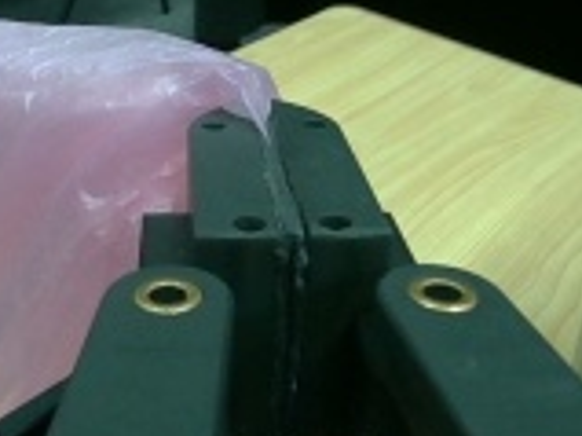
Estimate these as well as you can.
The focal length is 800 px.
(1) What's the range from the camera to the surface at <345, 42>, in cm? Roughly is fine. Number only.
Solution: 77
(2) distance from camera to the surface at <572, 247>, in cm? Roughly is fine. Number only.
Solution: 55
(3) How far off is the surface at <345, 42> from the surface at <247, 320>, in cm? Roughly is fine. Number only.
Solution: 71
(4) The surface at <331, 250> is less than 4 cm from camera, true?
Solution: No
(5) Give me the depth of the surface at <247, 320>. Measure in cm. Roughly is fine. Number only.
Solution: 9
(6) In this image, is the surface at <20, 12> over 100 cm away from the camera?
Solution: Yes
